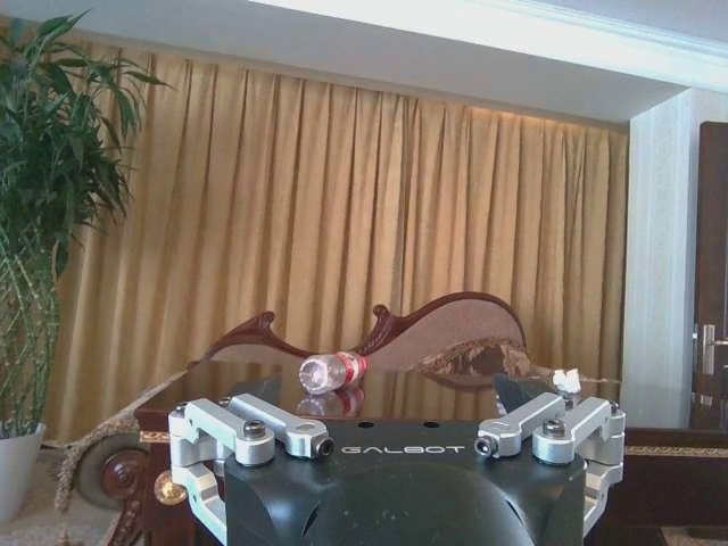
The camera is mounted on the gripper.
**How far back from the lens is the point at x=518, y=255? I need it in m. Answer in a sentence.**
From where the picture was taken, the point at x=518, y=255 is about 3.04 m away.

**Compute the depth difference, the point at x=407, y=148 minus the bottle seen at x=332, y=371. I need it in m. Answer in a sentence.**
Measured from the camera, the point at x=407, y=148 sits behind the bottle seen at x=332, y=371 by 2.19 m.

**Let me know the depth of the point at x=121, y=258. I need it in m. Tell me briefly.**
The depth of the point at x=121, y=258 is 2.53 m.

**So how far away from us is the point at x=465, y=306 in this picture? I need it in m. Answer in a sentence.**
The estimated depth of the point at x=465, y=306 from the camera is 2.34 m.

**Give me the range from the camera to the point at x=691, y=101. I need it in m. Answer in a sentence.**
The point at x=691, y=101 appears at a camera distance of 2.36 m.

